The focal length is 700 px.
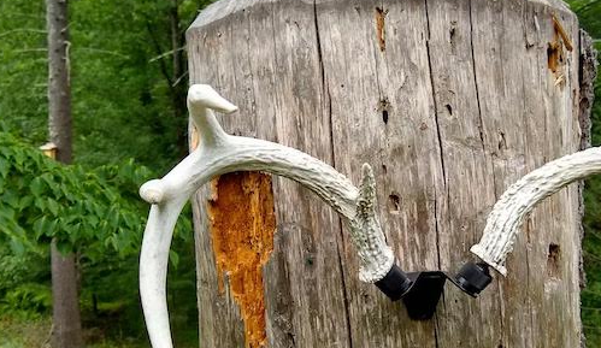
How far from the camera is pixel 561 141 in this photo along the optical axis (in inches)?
65.8

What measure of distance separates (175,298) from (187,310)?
32 centimetres

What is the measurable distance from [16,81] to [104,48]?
1.66 m

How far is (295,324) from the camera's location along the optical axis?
1.61 metres

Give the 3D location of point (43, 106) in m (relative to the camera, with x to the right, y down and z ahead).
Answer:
(-4.78, -1.26, 13.55)

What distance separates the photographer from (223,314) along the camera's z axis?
5.70ft

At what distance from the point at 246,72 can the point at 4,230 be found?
2.47 meters

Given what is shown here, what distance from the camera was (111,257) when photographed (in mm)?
12202

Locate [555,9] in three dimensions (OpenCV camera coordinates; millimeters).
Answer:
(626, -405, 1692)

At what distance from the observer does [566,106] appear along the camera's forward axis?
5.63ft

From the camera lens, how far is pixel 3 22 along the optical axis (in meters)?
13.3

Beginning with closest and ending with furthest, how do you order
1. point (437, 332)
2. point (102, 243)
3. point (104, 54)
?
point (437, 332), point (102, 243), point (104, 54)

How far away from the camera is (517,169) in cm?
160

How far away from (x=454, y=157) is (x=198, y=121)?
1.90ft

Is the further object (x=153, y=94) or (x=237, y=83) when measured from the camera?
(x=153, y=94)

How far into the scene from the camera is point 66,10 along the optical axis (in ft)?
36.1

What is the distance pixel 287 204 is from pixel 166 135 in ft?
41.3

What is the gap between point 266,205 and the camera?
1.67 meters

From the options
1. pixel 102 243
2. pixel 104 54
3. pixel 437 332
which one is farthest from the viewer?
pixel 104 54

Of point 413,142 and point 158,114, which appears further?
point 158,114

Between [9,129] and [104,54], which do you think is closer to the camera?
[9,129]

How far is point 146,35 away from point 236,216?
1345 cm

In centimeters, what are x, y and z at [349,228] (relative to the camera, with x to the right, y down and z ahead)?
(11, 12, 150)
